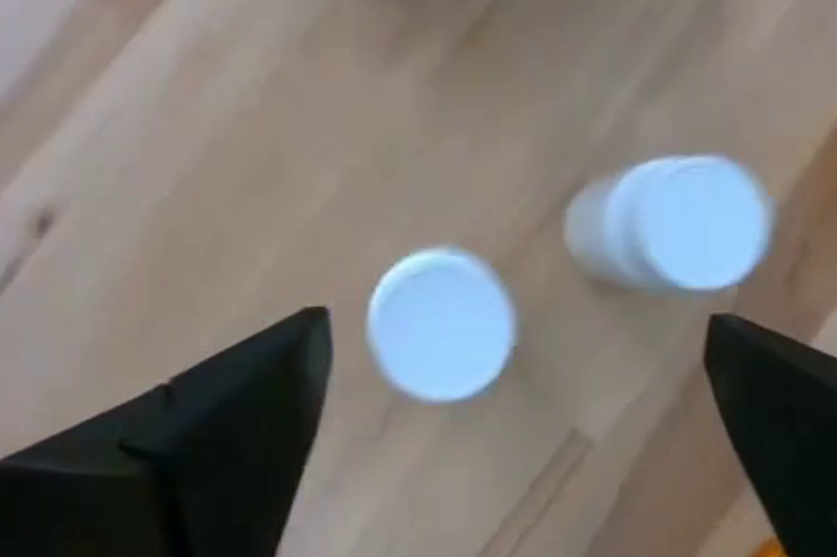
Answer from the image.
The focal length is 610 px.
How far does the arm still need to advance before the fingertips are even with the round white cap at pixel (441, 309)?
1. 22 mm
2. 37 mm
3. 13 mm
2.
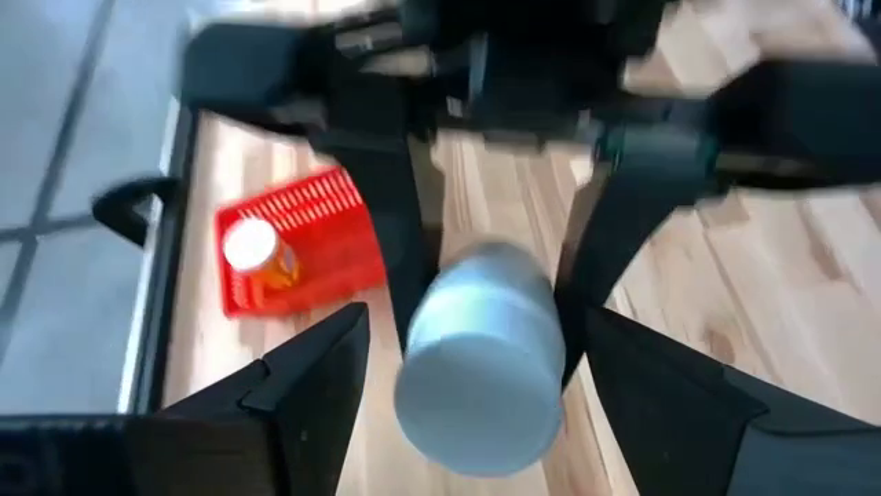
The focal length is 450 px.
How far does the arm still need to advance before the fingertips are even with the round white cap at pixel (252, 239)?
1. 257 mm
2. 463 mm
1.
